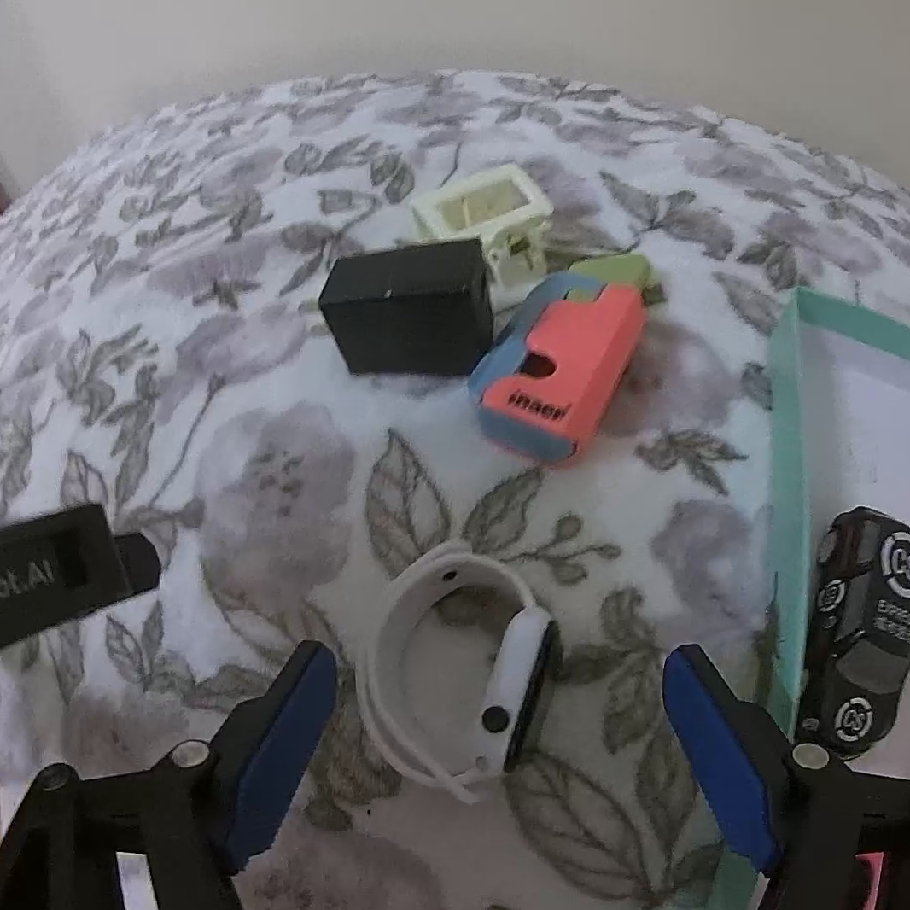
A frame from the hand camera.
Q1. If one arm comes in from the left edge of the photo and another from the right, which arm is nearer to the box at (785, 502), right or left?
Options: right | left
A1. right

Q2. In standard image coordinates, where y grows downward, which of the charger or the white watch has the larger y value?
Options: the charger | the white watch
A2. the white watch

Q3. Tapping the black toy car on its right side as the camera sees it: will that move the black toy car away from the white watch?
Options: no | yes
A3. no

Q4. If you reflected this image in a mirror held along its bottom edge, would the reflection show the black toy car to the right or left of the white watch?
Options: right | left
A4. right

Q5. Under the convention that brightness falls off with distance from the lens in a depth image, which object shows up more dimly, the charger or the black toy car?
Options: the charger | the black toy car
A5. the charger

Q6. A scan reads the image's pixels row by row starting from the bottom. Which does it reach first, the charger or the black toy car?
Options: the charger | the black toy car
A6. the black toy car

